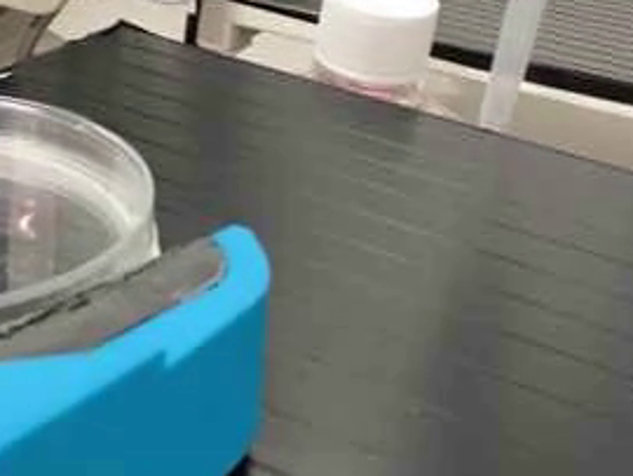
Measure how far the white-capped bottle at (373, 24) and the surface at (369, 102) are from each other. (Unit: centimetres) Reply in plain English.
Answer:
I get 3 centimeters.
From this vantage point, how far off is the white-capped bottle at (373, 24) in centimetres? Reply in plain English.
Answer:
Looks like 34 centimeters.
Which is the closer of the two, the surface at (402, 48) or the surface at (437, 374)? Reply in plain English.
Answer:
The nearer one is the surface at (437, 374).
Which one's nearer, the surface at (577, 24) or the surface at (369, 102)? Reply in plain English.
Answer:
The surface at (369, 102), I think.
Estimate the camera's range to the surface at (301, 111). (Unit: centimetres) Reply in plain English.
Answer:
The surface at (301, 111) sits about 33 centimeters away.
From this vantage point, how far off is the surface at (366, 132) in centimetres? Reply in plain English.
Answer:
Maybe 32 centimeters.
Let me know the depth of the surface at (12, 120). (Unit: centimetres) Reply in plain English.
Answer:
Roughly 24 centimeters.
